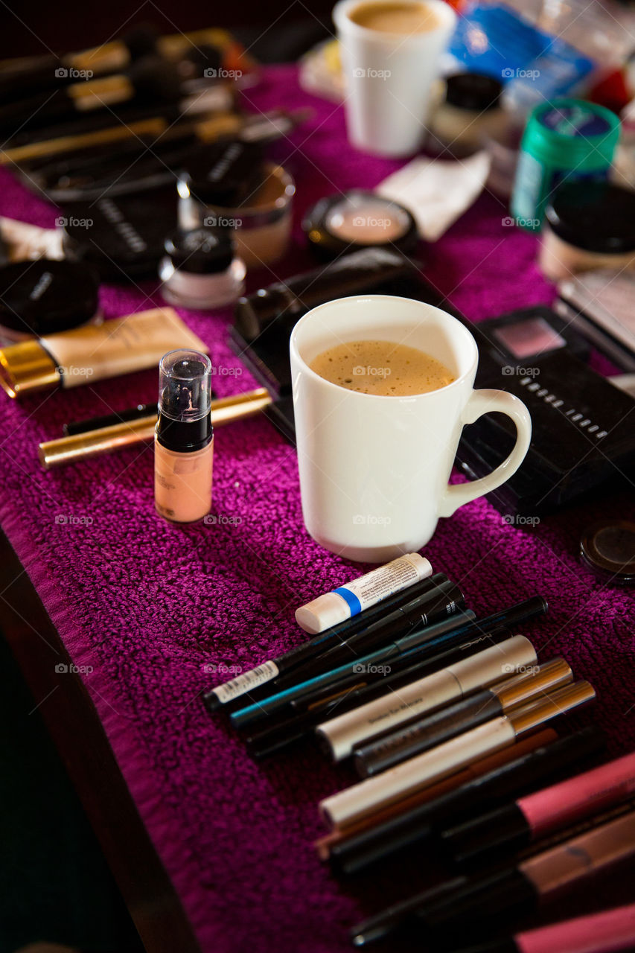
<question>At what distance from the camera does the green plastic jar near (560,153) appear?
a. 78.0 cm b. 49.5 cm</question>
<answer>a</answer>
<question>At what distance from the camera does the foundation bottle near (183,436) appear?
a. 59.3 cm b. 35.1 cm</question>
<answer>a</answer>
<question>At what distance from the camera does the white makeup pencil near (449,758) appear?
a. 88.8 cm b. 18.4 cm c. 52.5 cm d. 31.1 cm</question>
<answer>c</answer>
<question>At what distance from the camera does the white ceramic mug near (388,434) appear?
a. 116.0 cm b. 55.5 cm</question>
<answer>b</answer>
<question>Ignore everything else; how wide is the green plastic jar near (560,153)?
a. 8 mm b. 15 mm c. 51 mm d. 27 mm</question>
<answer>c</answer>
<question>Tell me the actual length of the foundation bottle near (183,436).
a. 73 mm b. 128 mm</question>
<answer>a</answer>
